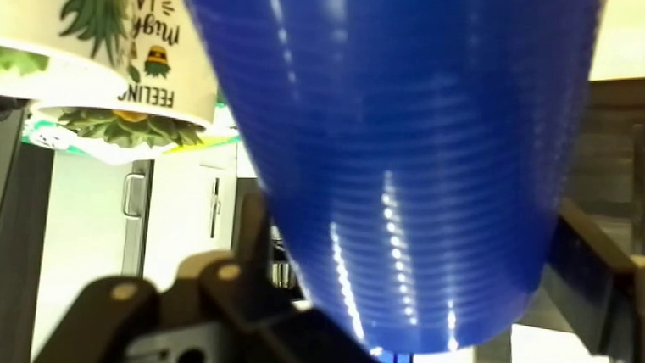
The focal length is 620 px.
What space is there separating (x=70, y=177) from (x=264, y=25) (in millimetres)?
4497

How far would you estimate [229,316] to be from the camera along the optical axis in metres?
0.10

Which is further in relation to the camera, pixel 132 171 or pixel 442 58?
pixel 132 171

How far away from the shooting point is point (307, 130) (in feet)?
0.33

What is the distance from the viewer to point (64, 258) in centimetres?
418.0

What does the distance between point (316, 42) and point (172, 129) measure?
0.19 m

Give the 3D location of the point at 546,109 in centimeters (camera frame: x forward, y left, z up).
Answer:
(10.0, -3.5, 1.1)

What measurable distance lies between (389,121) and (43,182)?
84.5 centimetres

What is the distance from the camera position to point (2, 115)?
262 millimetres

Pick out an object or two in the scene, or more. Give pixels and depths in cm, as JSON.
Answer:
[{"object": "ribbed blue cup", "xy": [412, 108], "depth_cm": 9.1}]

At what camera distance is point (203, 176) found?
4.96 meters

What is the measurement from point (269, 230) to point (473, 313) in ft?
0.15

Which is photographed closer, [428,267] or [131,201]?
[428,267]

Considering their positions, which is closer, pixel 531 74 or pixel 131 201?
pixel 531 74

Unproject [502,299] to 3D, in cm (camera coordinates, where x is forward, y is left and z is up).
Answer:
(13.1, -3.7, -2.4)

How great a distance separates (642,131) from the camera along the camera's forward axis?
261.5cm

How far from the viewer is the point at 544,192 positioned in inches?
4.59

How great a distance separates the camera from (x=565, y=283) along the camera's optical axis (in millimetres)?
156
